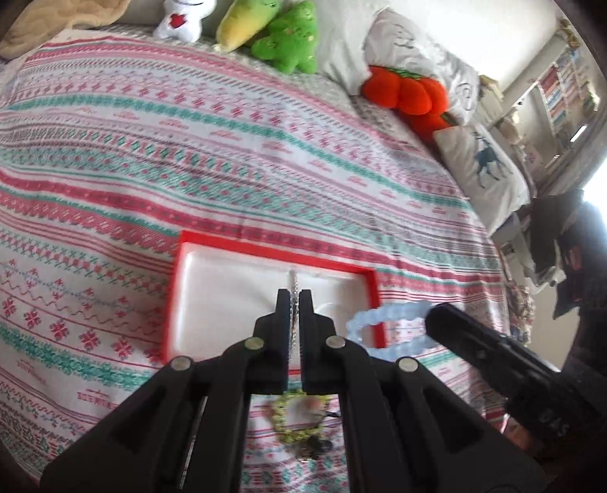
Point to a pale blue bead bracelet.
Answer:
(384, 323)

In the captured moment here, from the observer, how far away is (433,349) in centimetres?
29.1

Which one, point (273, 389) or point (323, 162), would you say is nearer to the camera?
point (273, 389)

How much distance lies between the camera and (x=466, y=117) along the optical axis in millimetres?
777

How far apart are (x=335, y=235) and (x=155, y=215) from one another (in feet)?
0.636

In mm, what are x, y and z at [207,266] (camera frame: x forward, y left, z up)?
(160, 69, -15)

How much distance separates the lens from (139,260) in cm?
16.1

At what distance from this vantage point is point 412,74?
596 mm

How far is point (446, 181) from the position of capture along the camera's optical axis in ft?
1.404

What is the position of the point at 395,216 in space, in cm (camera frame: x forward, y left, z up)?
(38.3, -15.8, 5.1)

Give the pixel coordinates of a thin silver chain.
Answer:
(294, 280)

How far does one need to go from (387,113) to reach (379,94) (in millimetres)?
73

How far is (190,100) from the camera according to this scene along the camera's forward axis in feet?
0.805

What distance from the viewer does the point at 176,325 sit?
12.9 cm

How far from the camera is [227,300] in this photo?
0.160 metres

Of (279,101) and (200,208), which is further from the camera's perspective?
(279,101)

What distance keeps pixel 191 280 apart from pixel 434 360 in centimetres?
33.7

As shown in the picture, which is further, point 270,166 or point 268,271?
point 270,166

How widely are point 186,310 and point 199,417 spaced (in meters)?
0.097
